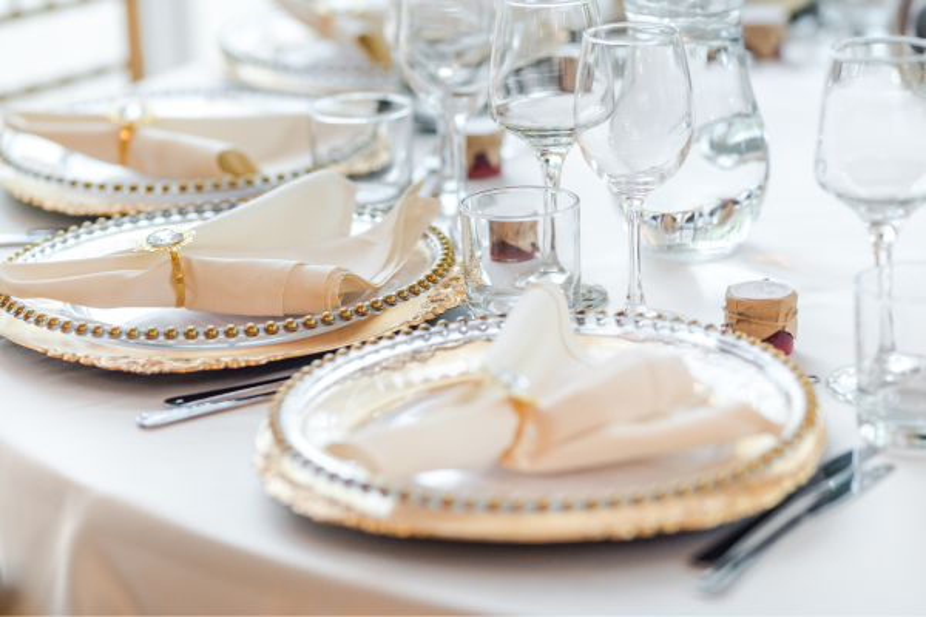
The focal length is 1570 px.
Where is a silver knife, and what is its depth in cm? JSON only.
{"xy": [786, 525], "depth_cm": 88.6}
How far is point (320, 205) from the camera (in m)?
1.33
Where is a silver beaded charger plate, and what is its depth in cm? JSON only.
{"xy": [534, 495], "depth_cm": 88.4}
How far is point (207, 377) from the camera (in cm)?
113.3
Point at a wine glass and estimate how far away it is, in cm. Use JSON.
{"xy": [635, 119], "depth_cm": 110.8}
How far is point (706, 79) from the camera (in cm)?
133.4
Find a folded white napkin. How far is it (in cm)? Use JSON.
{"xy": [557, 412], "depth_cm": 93.0}
